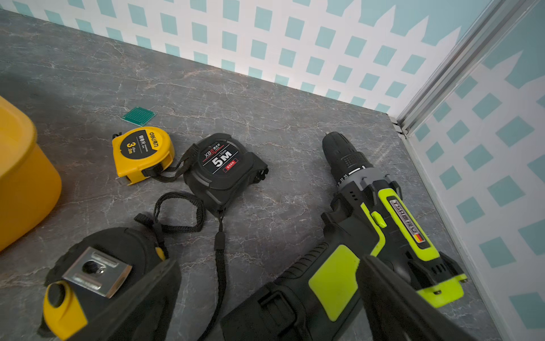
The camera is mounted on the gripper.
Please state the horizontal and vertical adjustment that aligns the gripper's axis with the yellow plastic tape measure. left: 13.2 centimetres, up: 1.4 centimetres
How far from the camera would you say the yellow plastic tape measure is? 19.8 centimetres
